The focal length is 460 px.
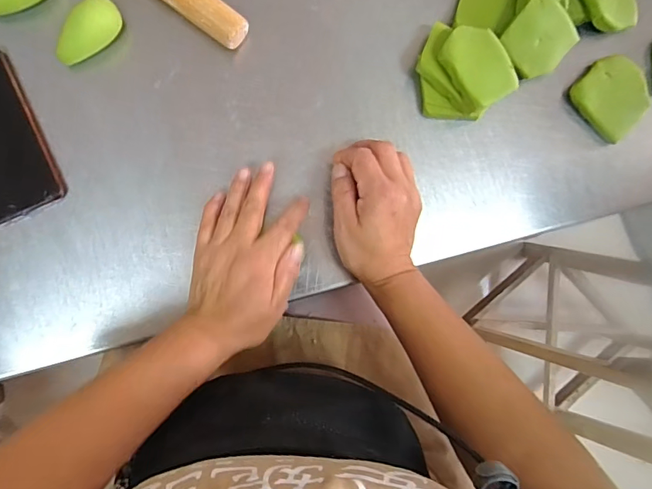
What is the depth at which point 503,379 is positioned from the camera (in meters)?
0.351

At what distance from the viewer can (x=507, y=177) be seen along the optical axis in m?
0.476

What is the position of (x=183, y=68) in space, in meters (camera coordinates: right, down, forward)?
(-0.139, -0.171, 0.433)

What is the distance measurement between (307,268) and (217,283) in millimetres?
93

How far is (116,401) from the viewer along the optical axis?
0.323m

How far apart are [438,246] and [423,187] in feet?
0.200

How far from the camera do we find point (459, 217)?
465 mm

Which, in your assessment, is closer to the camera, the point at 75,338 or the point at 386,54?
the point at 75,338

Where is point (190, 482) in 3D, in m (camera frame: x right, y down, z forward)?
(-0.072, 0.128, 0.239)

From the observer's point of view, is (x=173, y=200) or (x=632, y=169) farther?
(x=632, y=169)

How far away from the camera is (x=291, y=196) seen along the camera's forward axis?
1.466 feet

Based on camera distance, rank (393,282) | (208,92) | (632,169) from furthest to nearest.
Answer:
(632,169), (208,92), (393,282)

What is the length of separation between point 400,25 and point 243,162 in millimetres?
209

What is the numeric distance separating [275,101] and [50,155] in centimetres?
22.4

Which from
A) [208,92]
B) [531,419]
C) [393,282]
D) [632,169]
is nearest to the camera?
[531,419]

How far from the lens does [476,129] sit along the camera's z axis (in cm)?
46.9

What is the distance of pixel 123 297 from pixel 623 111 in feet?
1.718

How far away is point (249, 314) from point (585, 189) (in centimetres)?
36.0

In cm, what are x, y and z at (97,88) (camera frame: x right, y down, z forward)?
(-22.4, -15.2, 43.0)

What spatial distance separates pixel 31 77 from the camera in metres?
0.426

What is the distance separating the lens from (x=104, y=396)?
1.051ft

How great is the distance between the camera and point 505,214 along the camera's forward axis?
1.555 ft
